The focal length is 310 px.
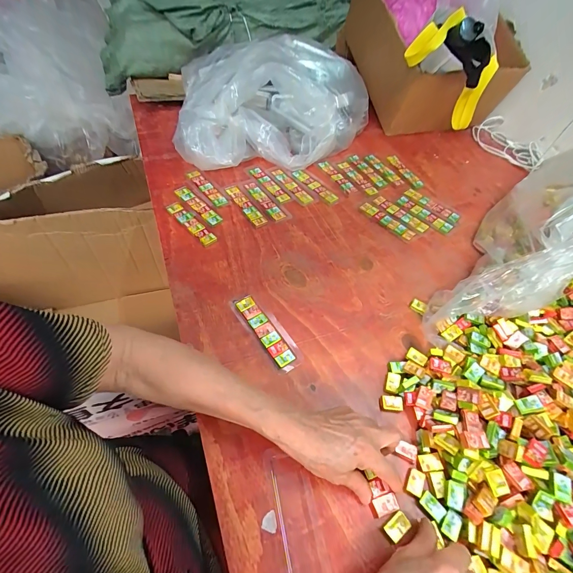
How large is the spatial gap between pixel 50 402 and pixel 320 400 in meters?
0.282

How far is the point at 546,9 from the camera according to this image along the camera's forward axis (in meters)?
0.703

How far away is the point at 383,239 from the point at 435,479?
0.381 m

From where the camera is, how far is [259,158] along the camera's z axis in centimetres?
68.5

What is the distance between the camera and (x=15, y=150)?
126.5 cm

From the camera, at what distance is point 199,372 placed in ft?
1.057

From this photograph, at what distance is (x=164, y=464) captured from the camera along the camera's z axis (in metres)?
0.396

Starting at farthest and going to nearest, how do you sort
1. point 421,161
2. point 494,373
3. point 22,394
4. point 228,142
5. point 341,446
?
point 421,161 → point 228,142 → point 494,373 → point 341,446 → point 22,394

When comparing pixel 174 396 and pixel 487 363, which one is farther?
pixel 487 363

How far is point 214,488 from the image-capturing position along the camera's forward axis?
340 millimetres

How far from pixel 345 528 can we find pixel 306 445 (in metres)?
0.102

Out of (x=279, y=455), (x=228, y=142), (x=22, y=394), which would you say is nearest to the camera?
(x=22, y=394)

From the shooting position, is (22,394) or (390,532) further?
(390,532)

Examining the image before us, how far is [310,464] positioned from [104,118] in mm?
1524

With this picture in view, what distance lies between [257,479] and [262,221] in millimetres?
412

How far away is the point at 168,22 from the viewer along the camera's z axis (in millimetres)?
807

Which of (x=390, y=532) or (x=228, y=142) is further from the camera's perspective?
(x=228, y=142)

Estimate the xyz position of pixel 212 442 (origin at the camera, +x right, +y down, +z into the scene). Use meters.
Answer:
(-0.087, 0.182, 0.365)

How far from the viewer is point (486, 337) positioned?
0.445 metres

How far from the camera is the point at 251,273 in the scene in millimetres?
516

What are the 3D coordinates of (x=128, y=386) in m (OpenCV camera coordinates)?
(-0.161, 0.102, 0.320)

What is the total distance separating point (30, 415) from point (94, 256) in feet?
2.072

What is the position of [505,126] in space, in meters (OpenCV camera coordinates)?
(0.591, -0.432, 0.846)
